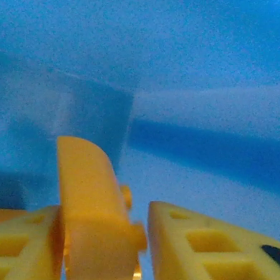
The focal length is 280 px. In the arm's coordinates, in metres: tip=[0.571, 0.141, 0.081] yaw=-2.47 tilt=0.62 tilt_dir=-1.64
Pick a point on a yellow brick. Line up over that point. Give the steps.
Yellow brick: at (89, 203)
Going straight down, the gripper lands at: (106, 217)
Error right in the image ≈ -0.010 m
Error up in the image ≈ 0.009 m
Image right, in the arm's axes = (cos(yaw), sin(yaw)) = (cos(-2.47), sin(-2.47)) = (-0.783, -0.622)
Image up, in the arm's axes = (-sin(yaw), cos(yaw)) = (0.622, -0.783)
Move = error right × image right + error up × image up = -0.010 × (-0.783, -0.622) + 0.009 × (0.622, -0.783) = (0.013, -0.001) m
New position = tip + move = (0.571, 0.141) + (0.013, -0.001) = (0.584, 0.140) m
Distance to move = √(0.013² + (-0.001)²) = 0.013 m
Lined up before moving (within 0.02 m)? 0.013 < 0.02, so yes
